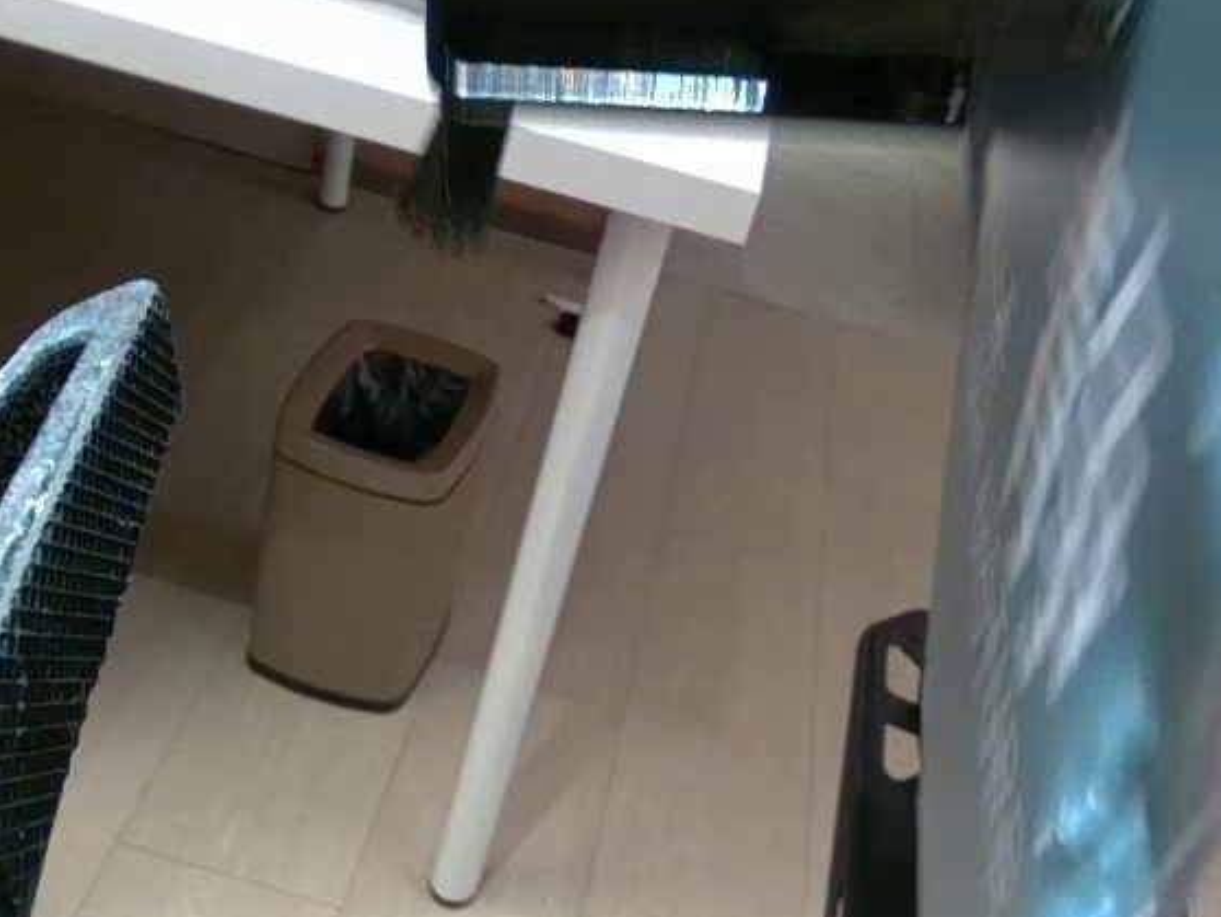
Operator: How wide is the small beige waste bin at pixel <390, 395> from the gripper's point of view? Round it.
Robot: roughly 17 cm
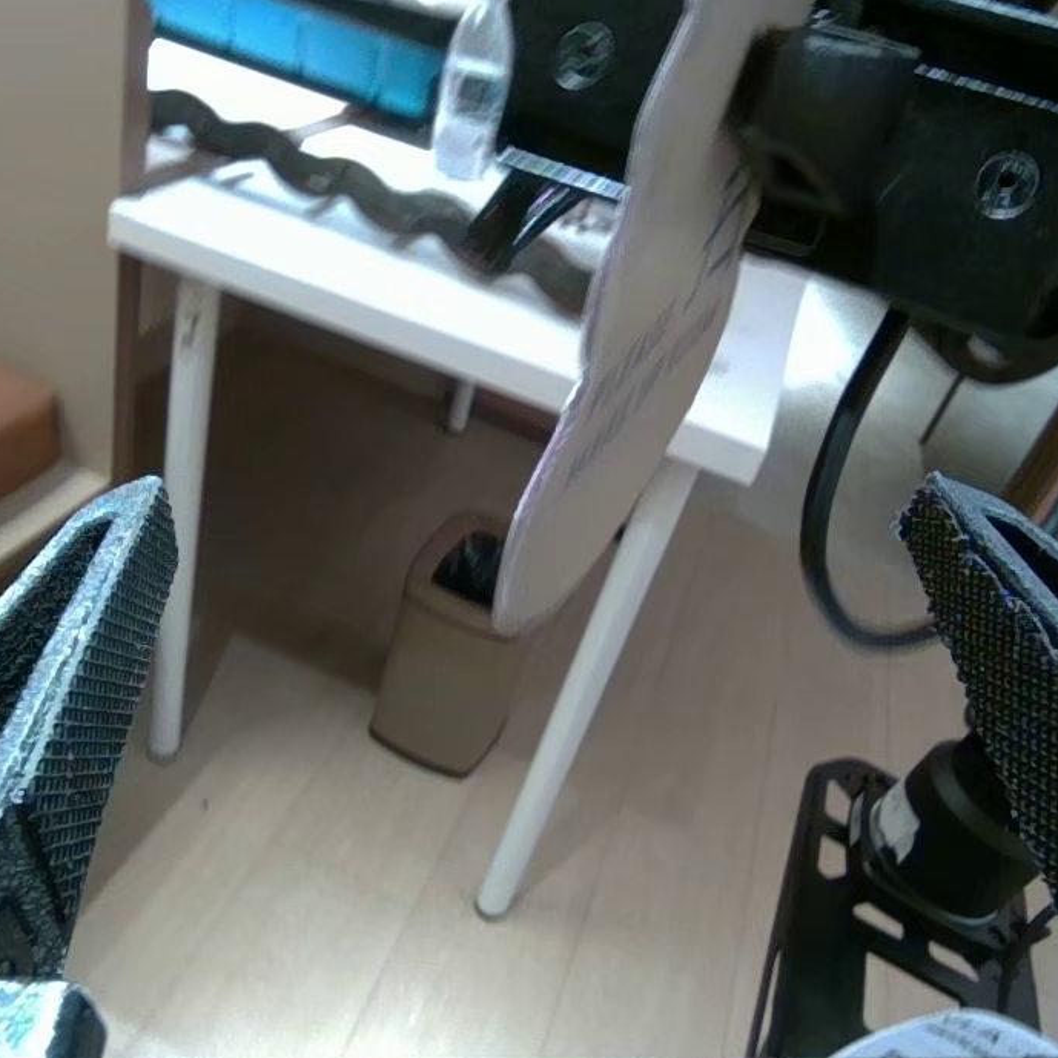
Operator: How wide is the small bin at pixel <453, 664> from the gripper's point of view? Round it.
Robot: roughly 16 cm
